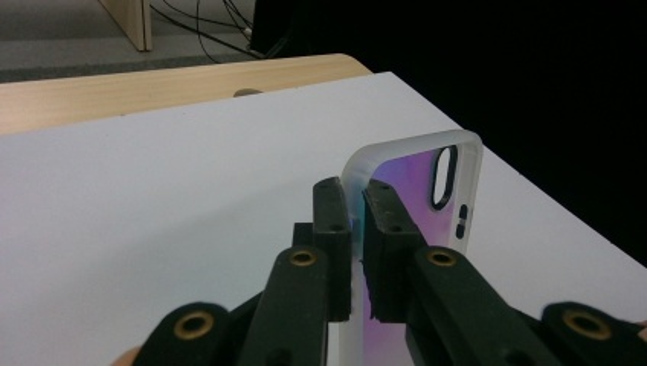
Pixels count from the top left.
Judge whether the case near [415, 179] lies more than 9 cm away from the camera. Yes
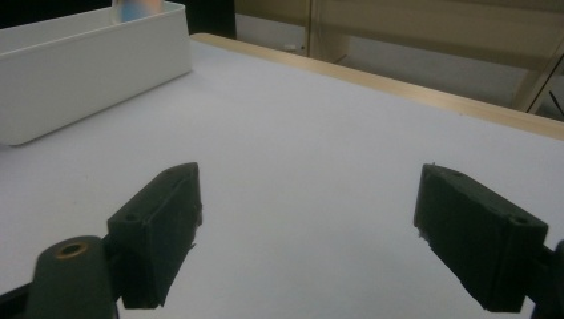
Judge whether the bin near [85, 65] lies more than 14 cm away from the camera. Yes
